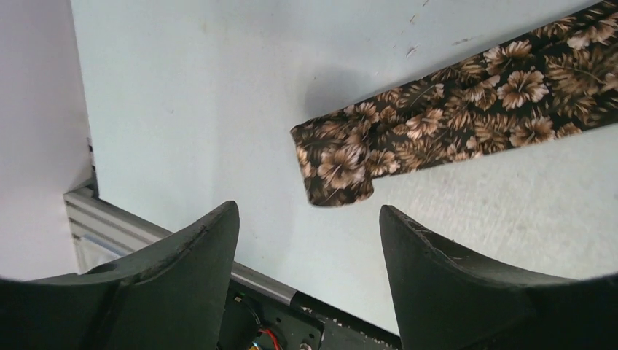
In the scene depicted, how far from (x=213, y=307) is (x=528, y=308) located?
0.325ft

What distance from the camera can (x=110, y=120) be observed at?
356 millimetres

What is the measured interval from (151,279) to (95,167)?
0.41m

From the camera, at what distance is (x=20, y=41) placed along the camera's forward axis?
1.157ft

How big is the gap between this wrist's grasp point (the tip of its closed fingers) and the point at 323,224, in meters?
0.14

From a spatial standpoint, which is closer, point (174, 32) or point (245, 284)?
point (174, 32)

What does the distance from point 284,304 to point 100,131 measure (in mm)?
296

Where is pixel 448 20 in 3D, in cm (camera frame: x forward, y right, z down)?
(19.8, 8.7, -9.9)

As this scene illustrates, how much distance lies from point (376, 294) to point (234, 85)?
23.1 cm

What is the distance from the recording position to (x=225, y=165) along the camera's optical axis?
0.31 m

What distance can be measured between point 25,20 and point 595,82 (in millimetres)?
525

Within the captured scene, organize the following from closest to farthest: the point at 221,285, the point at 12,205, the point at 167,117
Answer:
the point at 221,285 → the point at 167,117 → the point at 12,205

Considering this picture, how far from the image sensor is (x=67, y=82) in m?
0.40

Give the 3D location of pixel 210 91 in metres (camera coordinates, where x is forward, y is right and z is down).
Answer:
(0.288, -0.092, -0.078)

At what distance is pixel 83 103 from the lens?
42.8cm

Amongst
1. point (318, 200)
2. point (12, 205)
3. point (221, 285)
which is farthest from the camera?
point (12, 205)

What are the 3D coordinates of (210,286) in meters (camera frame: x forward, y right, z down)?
(0.112, -0.036, 0.040)

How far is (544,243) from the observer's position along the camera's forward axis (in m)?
0.22

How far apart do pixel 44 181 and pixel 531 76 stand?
0.55 meters

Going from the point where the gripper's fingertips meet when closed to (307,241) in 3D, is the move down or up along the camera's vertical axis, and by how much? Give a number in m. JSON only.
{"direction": "down", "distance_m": 0.046}

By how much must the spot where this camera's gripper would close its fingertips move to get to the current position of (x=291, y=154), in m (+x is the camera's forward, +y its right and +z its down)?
(0.128, -0.015, -0.037)

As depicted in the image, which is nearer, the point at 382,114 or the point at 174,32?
the point at 382,114

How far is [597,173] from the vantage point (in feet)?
0.64

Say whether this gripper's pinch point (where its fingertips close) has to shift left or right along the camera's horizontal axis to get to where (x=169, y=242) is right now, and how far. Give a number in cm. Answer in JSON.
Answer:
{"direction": "left", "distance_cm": 4.2}

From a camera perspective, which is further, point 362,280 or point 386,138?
point 362,280

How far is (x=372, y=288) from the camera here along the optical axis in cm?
29.2

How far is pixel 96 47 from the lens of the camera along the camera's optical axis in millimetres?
326
